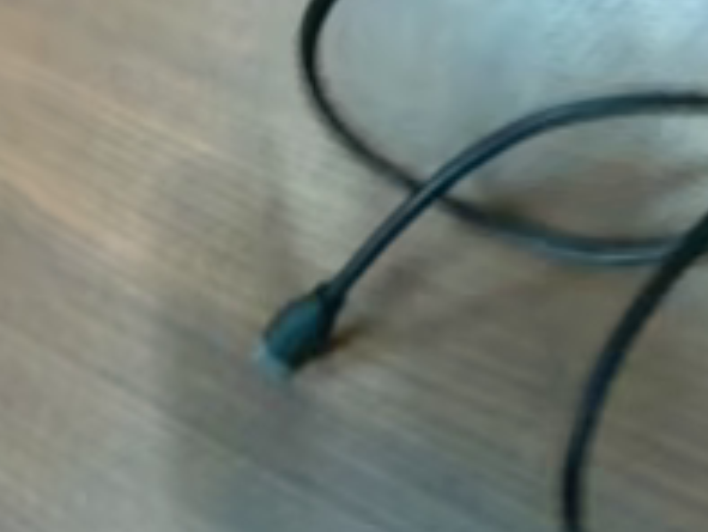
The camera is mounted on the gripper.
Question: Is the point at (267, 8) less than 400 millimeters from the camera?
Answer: yep

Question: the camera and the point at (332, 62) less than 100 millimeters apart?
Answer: nope

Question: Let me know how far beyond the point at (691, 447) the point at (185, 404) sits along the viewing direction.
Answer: Around 73 millimeters deeper.

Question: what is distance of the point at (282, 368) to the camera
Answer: Roughly 239 millimeters.

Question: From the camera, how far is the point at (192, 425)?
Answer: Looks like 254 millimeters.

